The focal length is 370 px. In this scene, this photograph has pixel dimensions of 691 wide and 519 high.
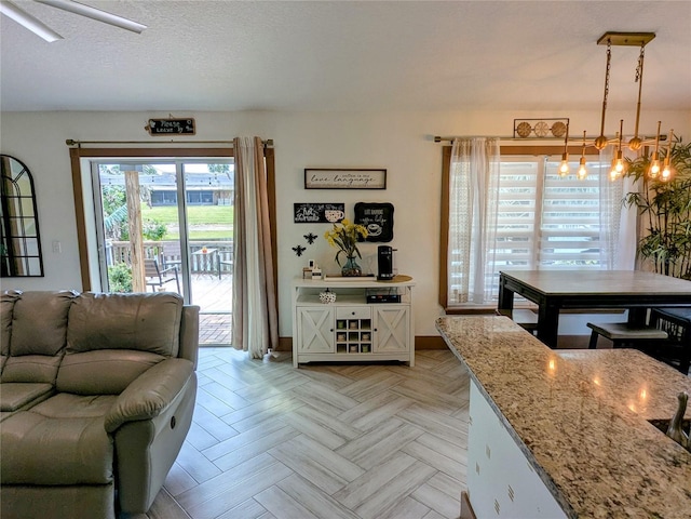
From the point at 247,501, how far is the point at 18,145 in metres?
3.98

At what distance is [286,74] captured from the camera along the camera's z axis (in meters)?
2.80

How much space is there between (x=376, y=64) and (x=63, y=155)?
3185 millimetres

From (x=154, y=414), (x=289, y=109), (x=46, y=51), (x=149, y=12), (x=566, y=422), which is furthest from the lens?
(x=289, y=109)

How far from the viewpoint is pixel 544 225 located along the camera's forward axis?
3.76 meters

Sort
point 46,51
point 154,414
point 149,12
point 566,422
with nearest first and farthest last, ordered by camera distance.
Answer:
point 566,422 < point 154,414 < point 149,12 < point 46,51

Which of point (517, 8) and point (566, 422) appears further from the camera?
point (517, 8)

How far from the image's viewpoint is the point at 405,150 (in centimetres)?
371

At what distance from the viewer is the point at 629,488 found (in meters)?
0.66

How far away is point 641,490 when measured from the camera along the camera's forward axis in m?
0.65

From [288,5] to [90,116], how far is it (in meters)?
2.75

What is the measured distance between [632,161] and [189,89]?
161 inches

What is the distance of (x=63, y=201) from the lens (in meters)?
3.74

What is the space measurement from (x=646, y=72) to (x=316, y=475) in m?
3.64

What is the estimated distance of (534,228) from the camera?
3773mm

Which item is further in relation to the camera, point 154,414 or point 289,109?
point 289,109

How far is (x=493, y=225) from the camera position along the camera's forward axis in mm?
3705

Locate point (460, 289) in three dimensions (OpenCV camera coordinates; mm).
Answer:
(1166, 301, 3803)

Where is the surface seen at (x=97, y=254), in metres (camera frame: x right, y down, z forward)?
(-2.58, -0.05, 3.90)

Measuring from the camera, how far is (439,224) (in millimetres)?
3785

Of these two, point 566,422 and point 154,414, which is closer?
point 566,422

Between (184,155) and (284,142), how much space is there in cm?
100

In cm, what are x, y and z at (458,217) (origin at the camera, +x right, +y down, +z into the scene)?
(112, -41, 372)
